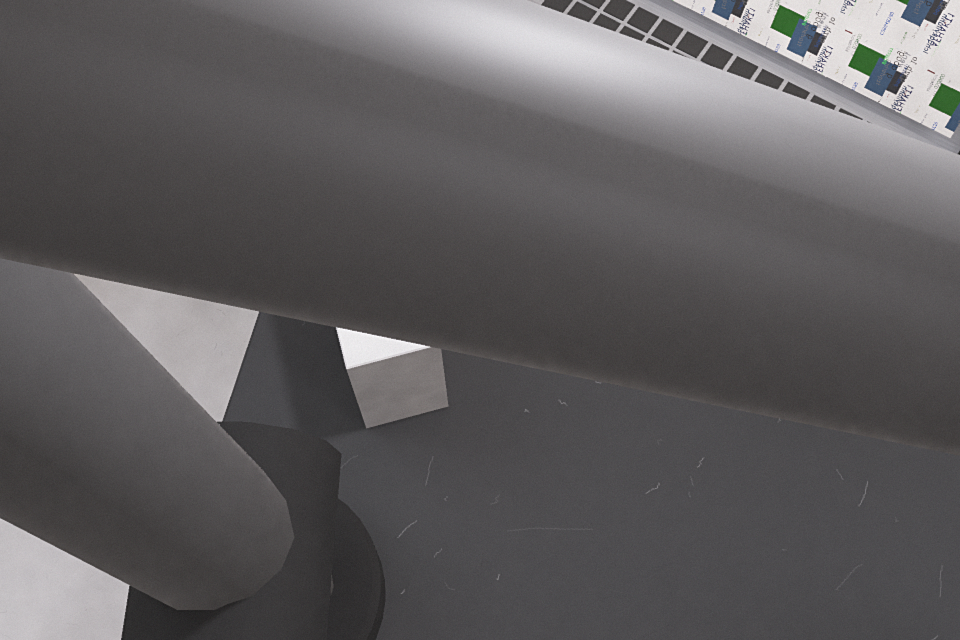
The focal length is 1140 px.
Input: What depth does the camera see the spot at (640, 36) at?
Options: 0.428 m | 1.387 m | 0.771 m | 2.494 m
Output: 0.771 m
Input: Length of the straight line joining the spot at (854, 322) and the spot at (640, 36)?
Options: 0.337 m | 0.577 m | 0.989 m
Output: 0.577 m
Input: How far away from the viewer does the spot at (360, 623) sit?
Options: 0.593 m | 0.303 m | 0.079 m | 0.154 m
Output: 0.593 m
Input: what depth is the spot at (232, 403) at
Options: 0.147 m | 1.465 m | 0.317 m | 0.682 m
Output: 0.682 m
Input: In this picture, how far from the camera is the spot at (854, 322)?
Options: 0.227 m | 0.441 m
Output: 0.227 m
